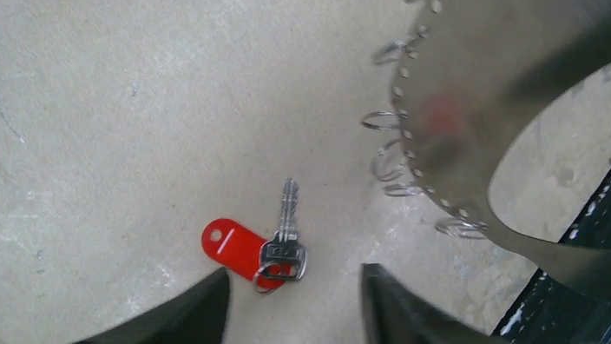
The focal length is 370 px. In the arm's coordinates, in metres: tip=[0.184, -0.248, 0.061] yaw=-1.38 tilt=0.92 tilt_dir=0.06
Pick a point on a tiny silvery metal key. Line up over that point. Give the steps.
Tiny silvery metal key: pixel (283, 252)
Spot straight below the gripper: (289, 260)
Gap right in the picture ≈ -0.003 m
Gap up in the picture ≈ 0.005 m
Picture right, in the arm's axes = (cos(yaw), sin(yaw)) = (cos(-1.38), sin(-1.38)) = (0.190, -0.982)
Picture up, in the arm's axes = (-sin(yaw), cos(yaw)) = (0.982, 0.190)
Move = gap right × picture right + gap up × picture up = -0.003 × (0.190, -0.982) + 0.005 × (0.982, 0.190) = (0.004, 0.004) m
Target = tip + move = (0.184, -0.248) + (0.004, 0.004) = (0.188, -0.244) m
Distance to move = √(0.004² + 0.004²) = 0.006 m
Lined up already (within 0.02 m)? 0.006 < 0.02, so yes
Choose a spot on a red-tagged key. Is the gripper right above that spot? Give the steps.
Red-tagged key: pixel (232, 243)
Spot straight below the gripper: (289, 260)
Gap right in the picture ≈ -0.029 m
Gap up in the picture ≈ 0.009 m
Picture right, in the arm's axes = (cos(yaw), sin(yaw)) = (cos(-1.38), sin(-1.38)) = (0.190, -0.982)
Picture up, in the arm's axes = (-sin(yaw), cos(yaw)) = (0.982, 0.190)
Move = gap right × picture right + gap up × picture up = -0.029 × (0.190, -0.982) + 0.009 × (0.982, 0.190) = (0.003, 0.030) m
Target = tip + move = (0.184, -0.248) + (0.003, 0.030) = (0.187, -0.218) m
Distance to move = √(0.003² + 0.030²) = 0.030 m
Lined up (within 0.02 m)? 0.030 ≥ 0.02, so no
